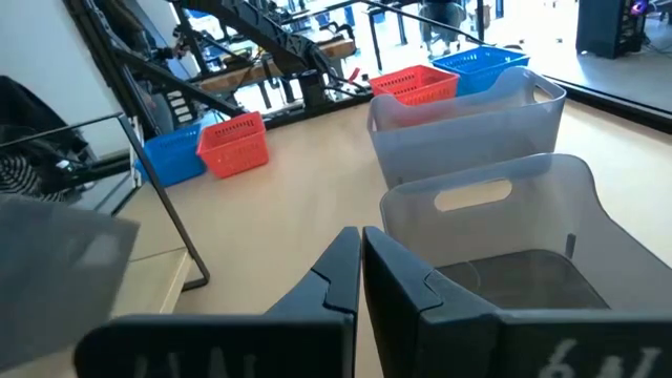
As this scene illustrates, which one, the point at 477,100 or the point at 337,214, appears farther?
the point at 477,100

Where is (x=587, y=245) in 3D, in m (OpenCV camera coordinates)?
(0.171, 0.039, 0.230)

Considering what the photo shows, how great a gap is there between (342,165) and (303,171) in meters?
0.061

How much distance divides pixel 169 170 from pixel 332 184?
12.68 inches

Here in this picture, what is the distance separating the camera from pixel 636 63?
8.733 feet

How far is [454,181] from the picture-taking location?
0.819 feet

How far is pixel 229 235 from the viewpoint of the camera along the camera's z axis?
41.4 centimetres

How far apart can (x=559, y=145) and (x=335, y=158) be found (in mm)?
297

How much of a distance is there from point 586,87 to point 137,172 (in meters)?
0.776

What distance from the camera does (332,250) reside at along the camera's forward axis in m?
0.086

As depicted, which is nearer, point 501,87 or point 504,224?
point 504,224

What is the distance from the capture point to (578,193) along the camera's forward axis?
22.9cm

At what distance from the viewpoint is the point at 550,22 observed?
348.0 cm

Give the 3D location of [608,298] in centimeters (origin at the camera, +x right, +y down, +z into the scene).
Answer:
(17.5, 7.1, 21.7)

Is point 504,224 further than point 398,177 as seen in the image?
No

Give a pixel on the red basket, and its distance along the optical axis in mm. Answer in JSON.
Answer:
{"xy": [236, 146], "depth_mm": 559}

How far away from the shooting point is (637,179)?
319 millimetres

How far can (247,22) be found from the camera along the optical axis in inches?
21.32
